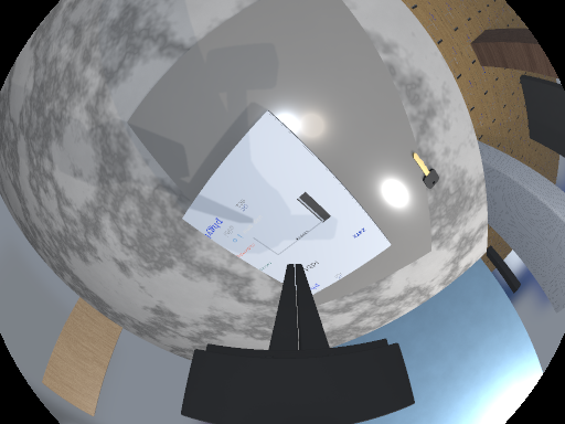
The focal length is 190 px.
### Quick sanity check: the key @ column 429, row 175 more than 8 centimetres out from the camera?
Yes.

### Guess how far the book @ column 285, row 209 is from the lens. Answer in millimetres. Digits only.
173

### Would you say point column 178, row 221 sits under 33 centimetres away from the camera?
Yes.

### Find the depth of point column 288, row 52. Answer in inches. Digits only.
4.4

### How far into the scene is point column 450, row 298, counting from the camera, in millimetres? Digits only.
342

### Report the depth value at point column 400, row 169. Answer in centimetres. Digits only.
16.2

